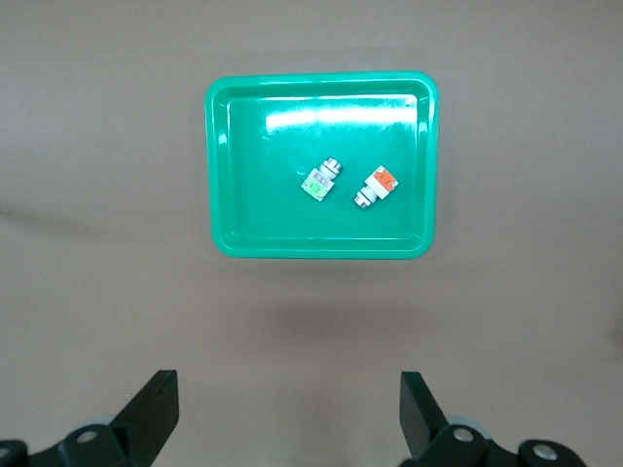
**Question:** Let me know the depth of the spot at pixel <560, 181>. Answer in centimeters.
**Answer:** That's 54.2 centimeters.

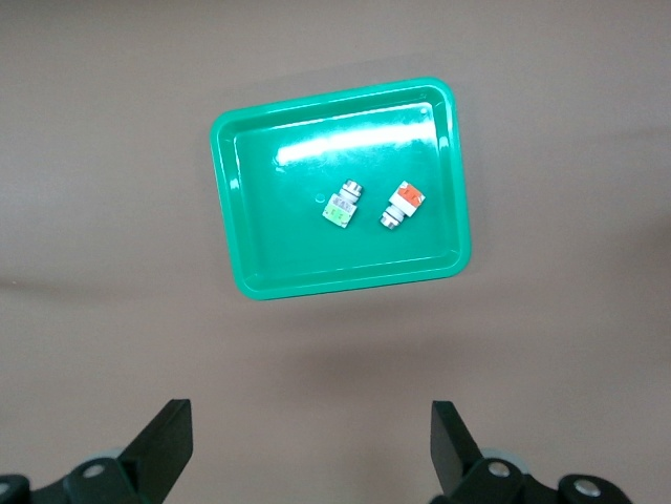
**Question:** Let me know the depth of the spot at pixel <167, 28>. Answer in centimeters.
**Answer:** That's 56.4 centimeters.

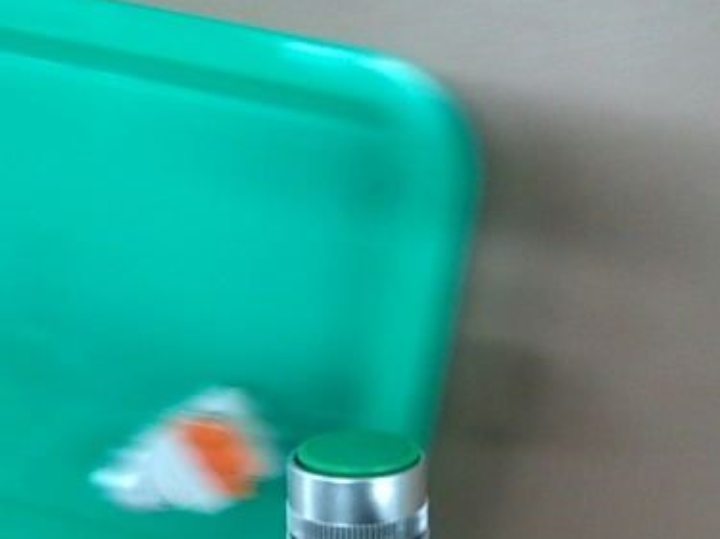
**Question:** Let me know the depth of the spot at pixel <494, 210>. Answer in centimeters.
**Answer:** That's 25.5 centimeters.

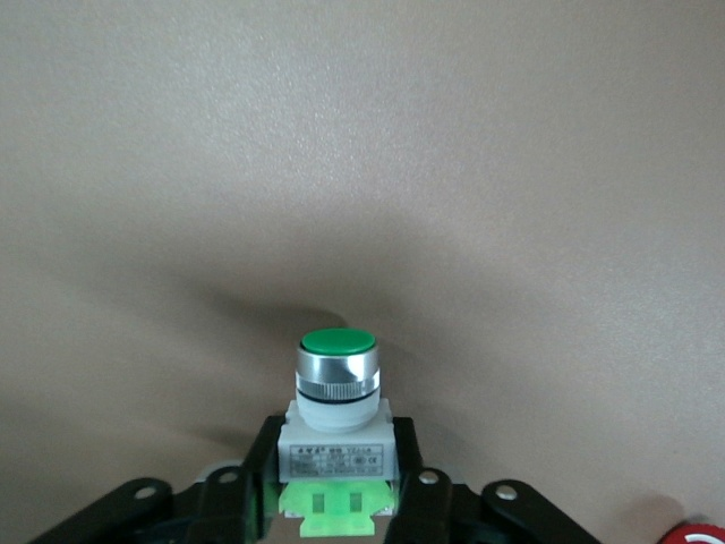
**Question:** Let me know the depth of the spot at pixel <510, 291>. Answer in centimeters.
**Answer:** That's 15.8 centimeters.

